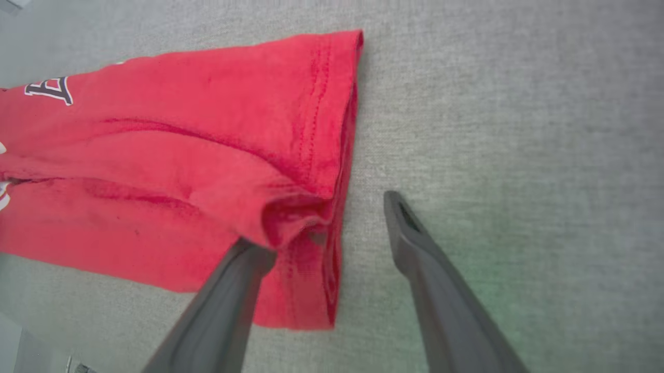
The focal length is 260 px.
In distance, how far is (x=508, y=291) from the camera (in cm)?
8.8

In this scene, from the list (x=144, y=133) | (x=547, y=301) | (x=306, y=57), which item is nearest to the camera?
(x=547, y=301)

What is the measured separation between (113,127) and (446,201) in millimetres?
193

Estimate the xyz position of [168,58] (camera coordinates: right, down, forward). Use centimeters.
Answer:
(-9.5, -7.4, 14.5)

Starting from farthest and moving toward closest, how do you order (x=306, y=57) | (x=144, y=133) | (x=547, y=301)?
(x=144, y=133)
(x=306, y=57)
(x=547, y=301)

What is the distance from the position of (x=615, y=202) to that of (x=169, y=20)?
0.260m

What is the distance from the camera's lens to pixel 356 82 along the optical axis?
112 millimetres

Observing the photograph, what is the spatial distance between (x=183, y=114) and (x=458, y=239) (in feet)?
0.478

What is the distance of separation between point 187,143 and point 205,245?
0.173 ft

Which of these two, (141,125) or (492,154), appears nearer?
(492,154)

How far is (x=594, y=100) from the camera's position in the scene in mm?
87

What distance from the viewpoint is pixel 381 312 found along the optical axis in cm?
10.1

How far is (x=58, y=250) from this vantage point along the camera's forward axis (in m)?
0.170

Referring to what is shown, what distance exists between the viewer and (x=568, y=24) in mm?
93

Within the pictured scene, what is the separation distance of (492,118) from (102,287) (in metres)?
0.241

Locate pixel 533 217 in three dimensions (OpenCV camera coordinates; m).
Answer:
(0.073, 0.012, 0.089)

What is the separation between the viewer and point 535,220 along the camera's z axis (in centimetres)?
8.8

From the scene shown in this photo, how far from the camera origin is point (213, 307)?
0.201ft

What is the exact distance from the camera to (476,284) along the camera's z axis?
0.301ft

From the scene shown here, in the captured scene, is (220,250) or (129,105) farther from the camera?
(129,105)

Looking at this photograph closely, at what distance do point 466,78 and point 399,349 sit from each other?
112 mm

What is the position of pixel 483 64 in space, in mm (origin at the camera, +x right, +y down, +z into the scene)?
(62, -49, 101)

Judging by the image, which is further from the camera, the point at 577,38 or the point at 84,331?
the point at 84,331
